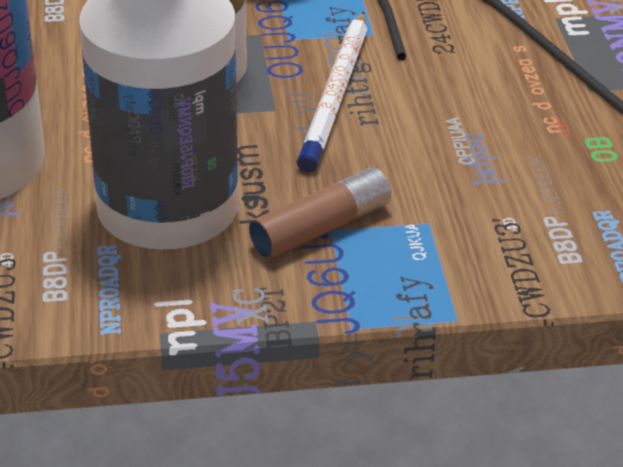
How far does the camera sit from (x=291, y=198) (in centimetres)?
70.3

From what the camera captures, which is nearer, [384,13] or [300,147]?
[300,147]

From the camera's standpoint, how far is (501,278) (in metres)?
0.66

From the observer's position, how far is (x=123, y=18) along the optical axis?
24.11 inches

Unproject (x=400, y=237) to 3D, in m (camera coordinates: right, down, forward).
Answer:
(0.039, 0.002, 0.683)

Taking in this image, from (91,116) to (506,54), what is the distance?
0.25 meters

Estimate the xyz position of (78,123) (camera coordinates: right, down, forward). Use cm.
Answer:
(-11.2, -5.3, 74.6)

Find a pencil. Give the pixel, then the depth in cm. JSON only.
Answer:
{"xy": [332, 96], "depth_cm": 74.9}

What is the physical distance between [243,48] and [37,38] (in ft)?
0.37

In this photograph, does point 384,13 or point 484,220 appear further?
point 384,13

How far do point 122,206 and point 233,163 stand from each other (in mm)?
51

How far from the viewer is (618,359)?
0.66 metres

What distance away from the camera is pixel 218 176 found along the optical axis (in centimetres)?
66.3

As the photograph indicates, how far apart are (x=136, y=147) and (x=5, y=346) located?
0.10m

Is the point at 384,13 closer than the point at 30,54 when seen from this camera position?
No

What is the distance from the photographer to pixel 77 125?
2.440ft

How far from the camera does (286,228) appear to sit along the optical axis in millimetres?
662

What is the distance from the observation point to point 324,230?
2.213ft
